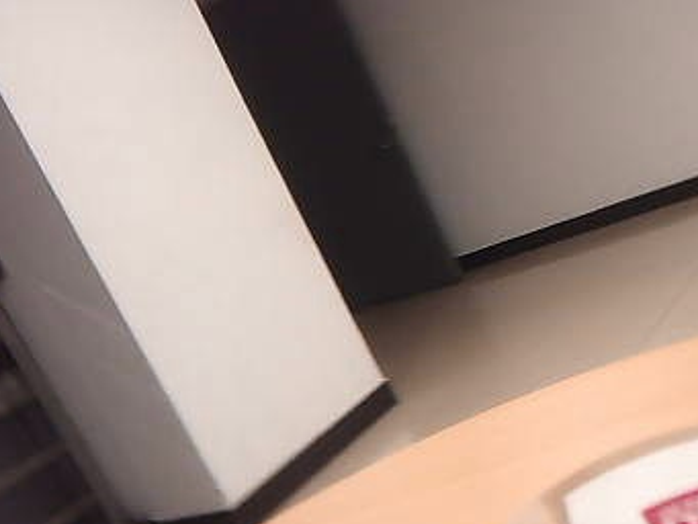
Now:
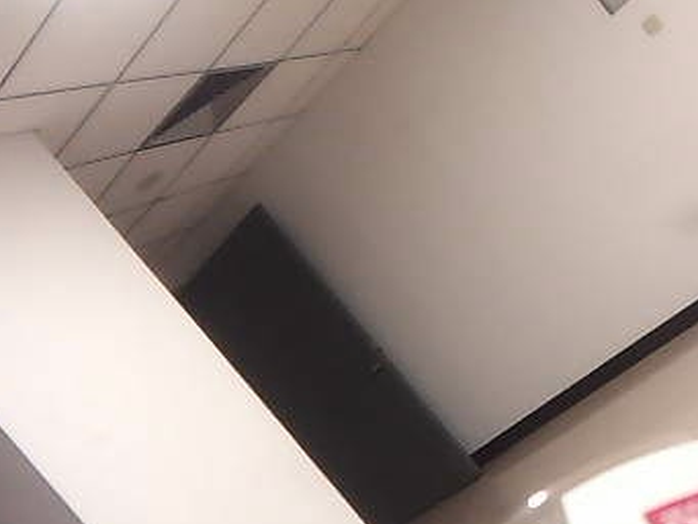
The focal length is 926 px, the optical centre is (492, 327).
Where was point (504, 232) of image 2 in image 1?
[551, 43]
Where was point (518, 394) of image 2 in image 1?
[519, 212]
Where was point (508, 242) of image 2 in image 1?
[552, 55]
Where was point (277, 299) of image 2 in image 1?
[304, 48]
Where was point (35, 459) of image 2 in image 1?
[30, 136]
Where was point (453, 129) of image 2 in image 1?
out of view
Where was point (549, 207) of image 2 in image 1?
[604, 30]
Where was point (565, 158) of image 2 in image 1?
out of view
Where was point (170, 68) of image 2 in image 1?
out of view
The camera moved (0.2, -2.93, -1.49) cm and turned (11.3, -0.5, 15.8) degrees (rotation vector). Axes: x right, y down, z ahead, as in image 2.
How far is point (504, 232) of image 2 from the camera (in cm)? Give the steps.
Same point in image 1: (551, 43)
Lens distortion: small
With the camera's turn undone = (551, 43) rotated by (-11.3, 0.5, -15.8) degrees = (505, 225)
Shift in y = 225 − 232 = -7 px, too small to triangulate
Depth ≈ 508.3 cm
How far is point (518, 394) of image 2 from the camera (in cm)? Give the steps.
Same point in image 1: (519, 212)
Lens distortion: small
With the camera's turn undone = (519, 212) rotated by (-11.3, 0.5, -15.8) degrees = (520, 389)
Shift in y = 389 − 394 = -5 px, too small to triangulate
Depth ≈ 530.1 cm
